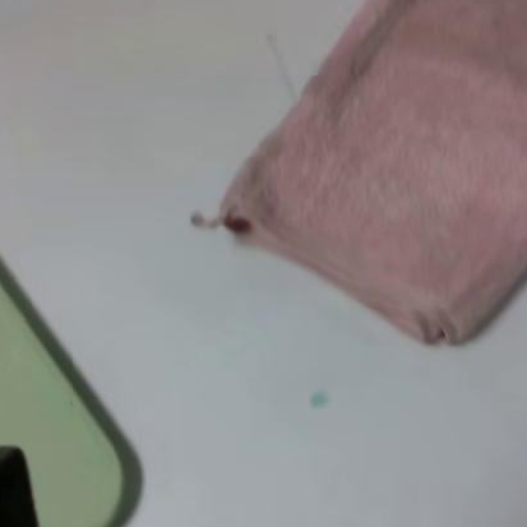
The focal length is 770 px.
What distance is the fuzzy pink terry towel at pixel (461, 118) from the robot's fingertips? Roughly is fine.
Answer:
About 34 centimetres.
